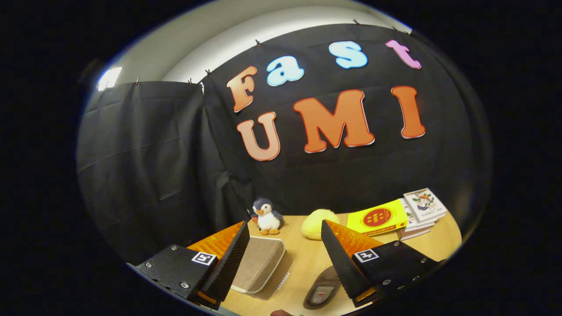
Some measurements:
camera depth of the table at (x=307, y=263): 42.0 cm.
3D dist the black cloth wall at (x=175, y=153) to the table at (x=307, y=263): 109.9 cm.
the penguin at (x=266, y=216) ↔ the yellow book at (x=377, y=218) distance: 53.3 cm.
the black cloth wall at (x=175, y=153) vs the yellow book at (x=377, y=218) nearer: The yellow book.
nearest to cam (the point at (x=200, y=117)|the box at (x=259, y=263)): The box at (x=259, y=263).
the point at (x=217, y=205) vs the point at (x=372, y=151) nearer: The point at (x=372, y=151).
